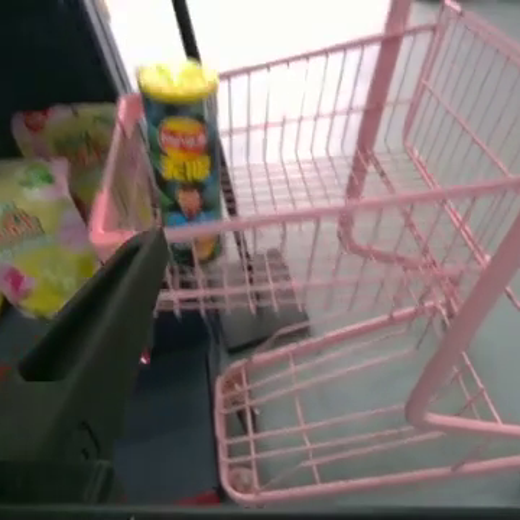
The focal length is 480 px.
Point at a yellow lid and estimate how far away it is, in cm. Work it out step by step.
Pixel: (175, 84)
Opposite edges: (139, 86), (217, 79)
Apparent size = sqrt((217 - 139)**2 + (86 - 79)**2) = 78 px
Real size ~ 6.5 cm
Depth = focal length * real size / apparent size = 480 * 6.5 / 78 = 40.0 cm
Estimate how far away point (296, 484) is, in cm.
90.1
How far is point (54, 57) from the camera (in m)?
0.623
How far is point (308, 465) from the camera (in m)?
0.931
